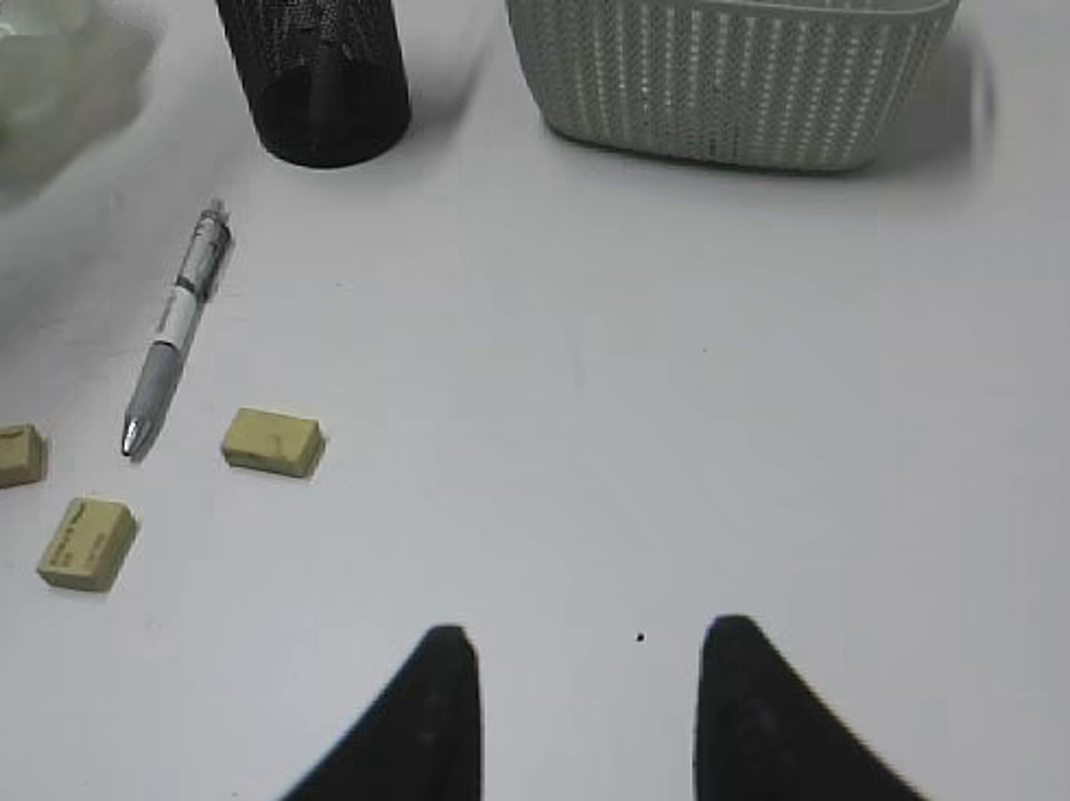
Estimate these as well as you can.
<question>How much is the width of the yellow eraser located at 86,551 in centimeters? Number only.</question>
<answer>2.4</answer>
